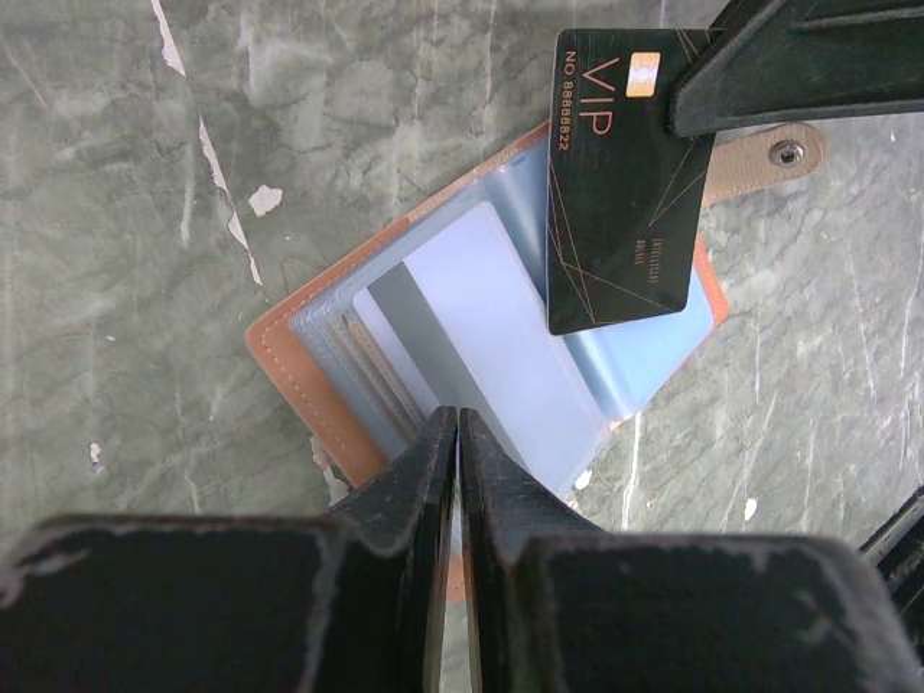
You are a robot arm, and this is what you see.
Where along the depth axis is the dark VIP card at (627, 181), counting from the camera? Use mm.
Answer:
168 mm
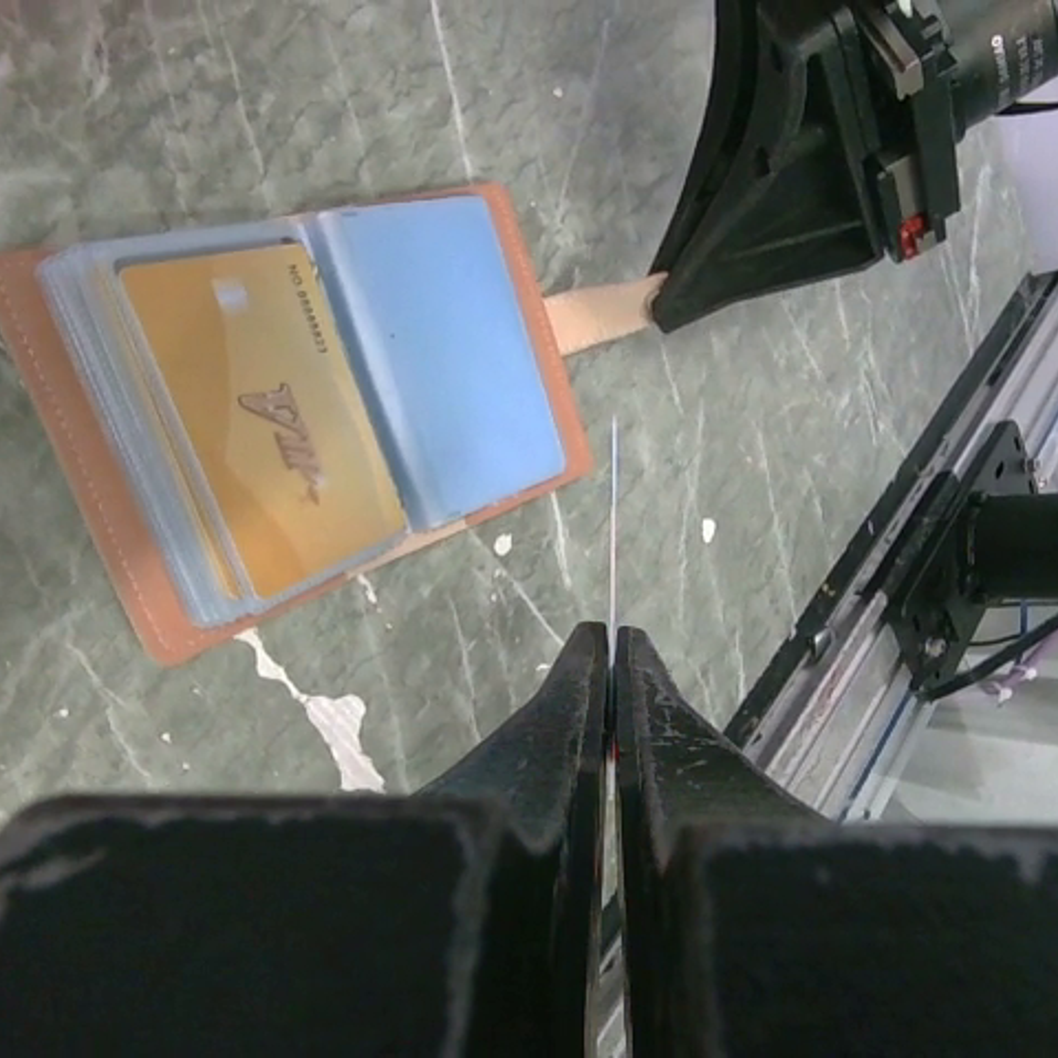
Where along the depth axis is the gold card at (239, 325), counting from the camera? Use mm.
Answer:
221 mm
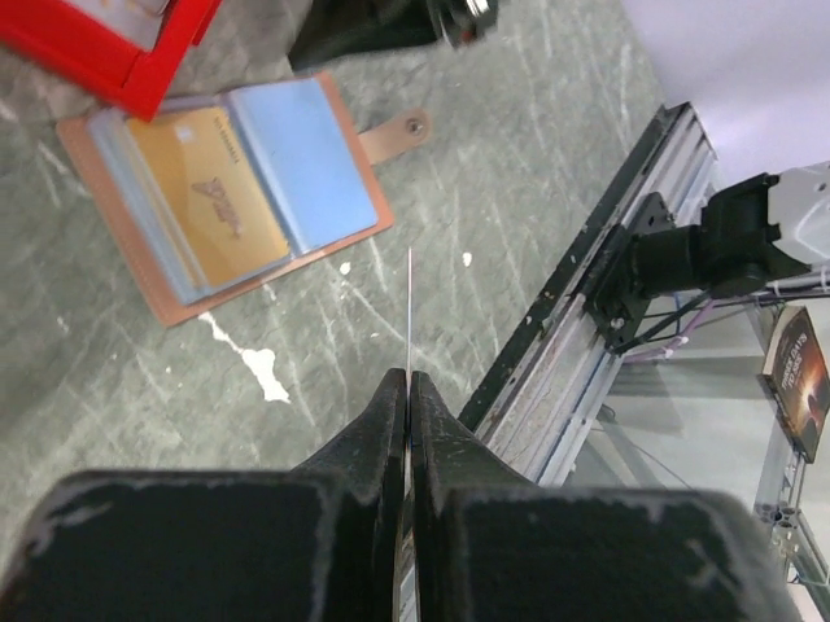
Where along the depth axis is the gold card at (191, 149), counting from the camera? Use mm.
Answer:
251 mm
